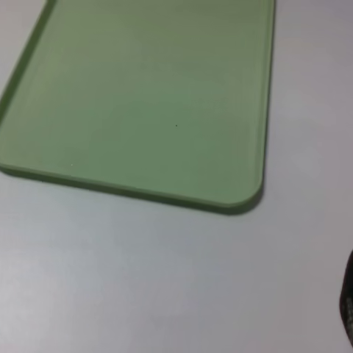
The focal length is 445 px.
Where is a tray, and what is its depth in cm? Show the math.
Location: (143, 102)
Endpoints: (7, 88), (267, 107)
Size in the image = √((267 - 7)² + (107 - 88)²) = 261 px
Physical size ≈ 25.6 cm
Depth = focal length × physical size / size in the image = 445 × 25.6 / 261 = 43.6 cm
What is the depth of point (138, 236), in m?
0.36
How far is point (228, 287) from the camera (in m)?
0.34
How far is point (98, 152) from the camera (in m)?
0.41
